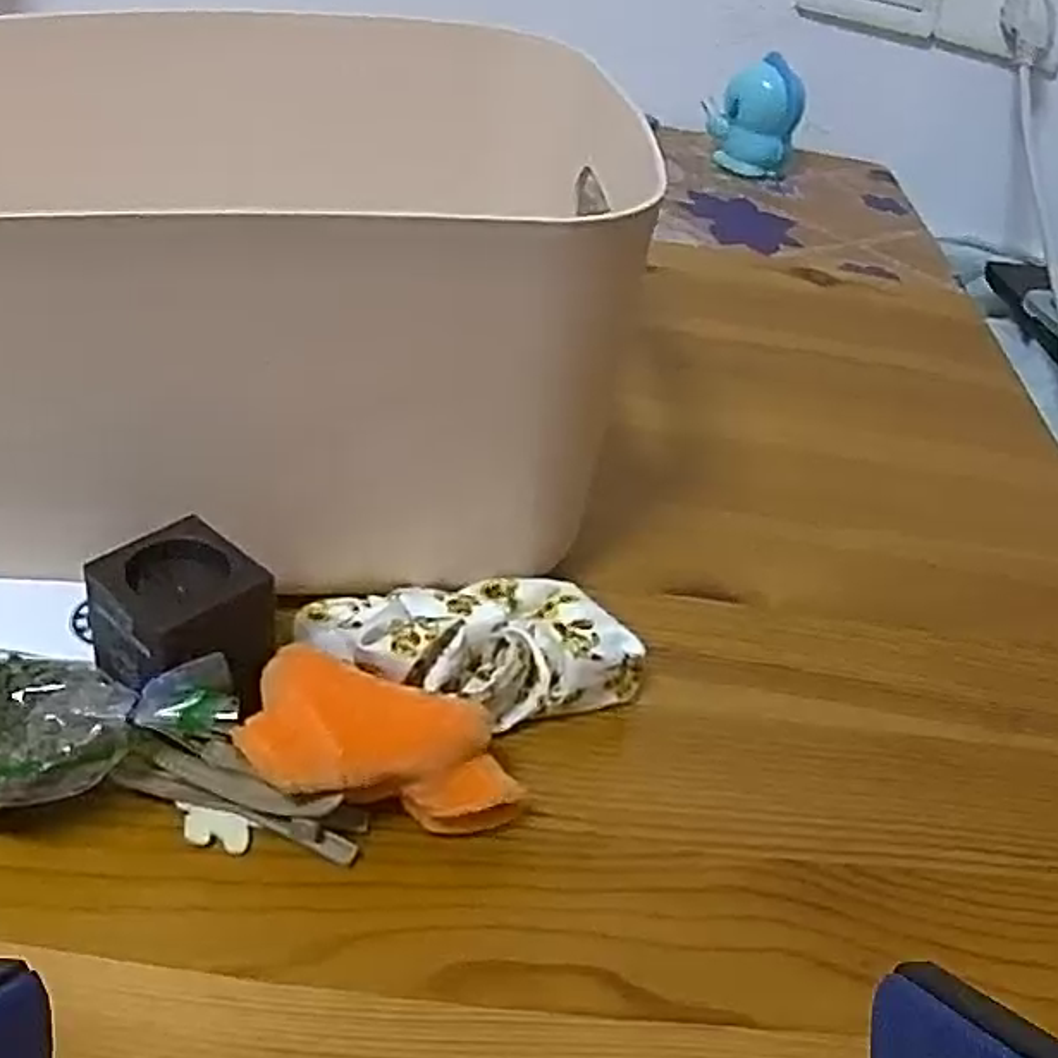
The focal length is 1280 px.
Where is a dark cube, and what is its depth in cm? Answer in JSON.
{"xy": [176, 597], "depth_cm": 28.4}
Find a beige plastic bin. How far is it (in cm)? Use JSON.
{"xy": [42, 288], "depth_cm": 26.1}
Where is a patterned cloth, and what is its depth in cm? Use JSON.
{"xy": [510, 644], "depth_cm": 30.4}
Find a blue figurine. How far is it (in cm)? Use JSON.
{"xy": [759, 116], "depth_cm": 63.4}
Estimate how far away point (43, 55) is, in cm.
40.2
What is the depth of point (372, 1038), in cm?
24.6
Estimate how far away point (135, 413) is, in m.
0.29
